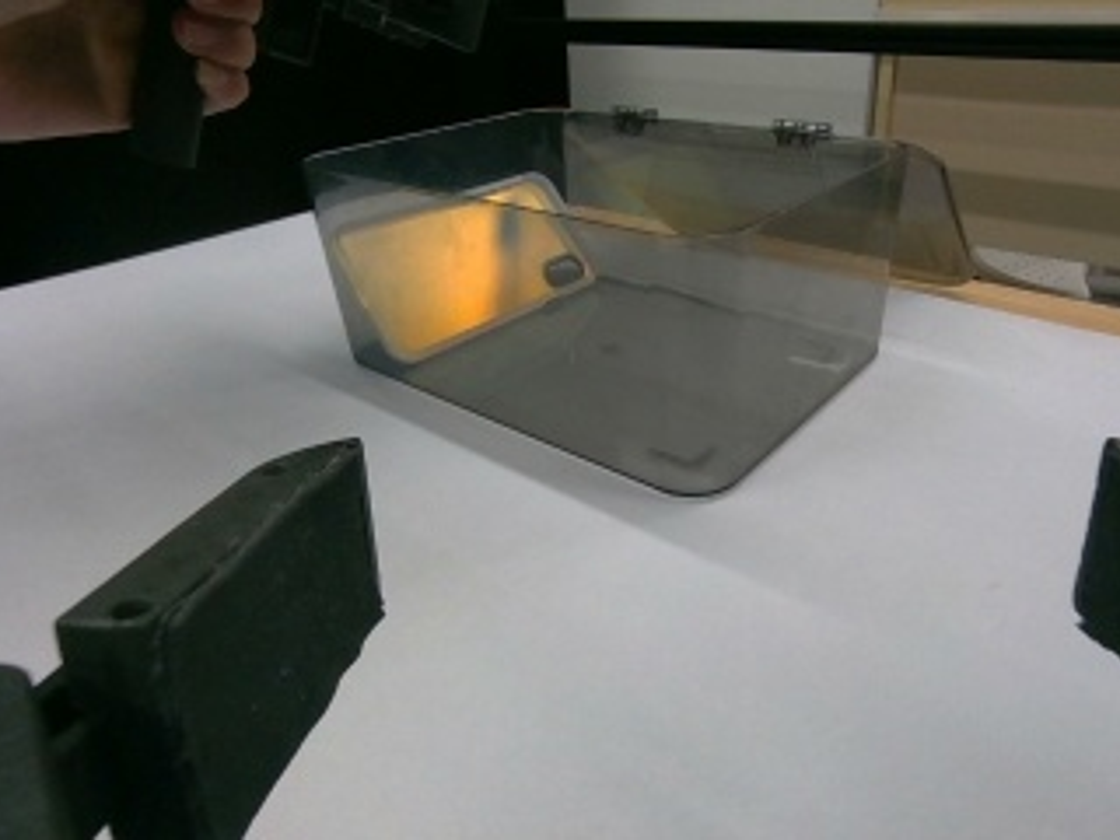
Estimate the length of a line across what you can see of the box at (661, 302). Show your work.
Physical size ~ 25.0 cm
Endpoints: (335, 277), (880, 320)
Size in the image = sqrt((880 - 335)**2 + (320 - 277)**2) = 547 px
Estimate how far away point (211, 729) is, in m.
0.06
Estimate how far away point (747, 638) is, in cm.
22.0
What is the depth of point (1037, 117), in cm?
127.1
